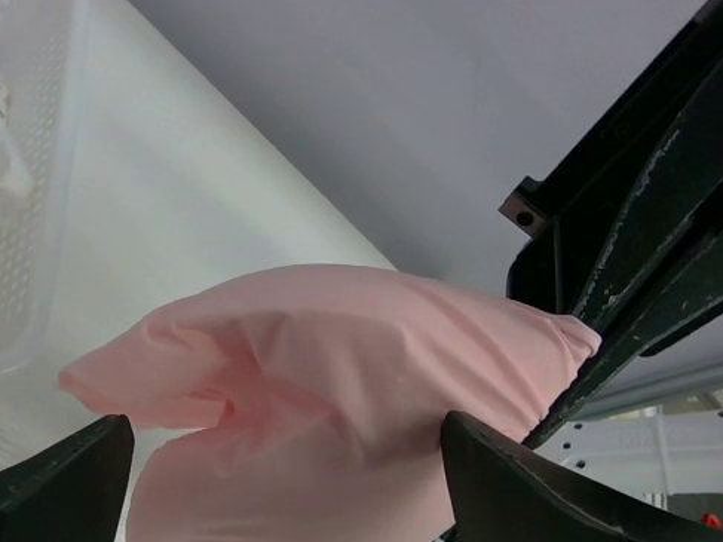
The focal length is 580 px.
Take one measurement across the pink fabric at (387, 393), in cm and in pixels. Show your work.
Physical size ≈ 13.7 cm
Edge pixels: (136, 492), (574, 321)
Size in pixels = √((574 − 136)² + (492 − 321)²) = 470 px
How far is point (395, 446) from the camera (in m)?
0.156
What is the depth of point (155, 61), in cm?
62.1
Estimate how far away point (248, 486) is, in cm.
16.5
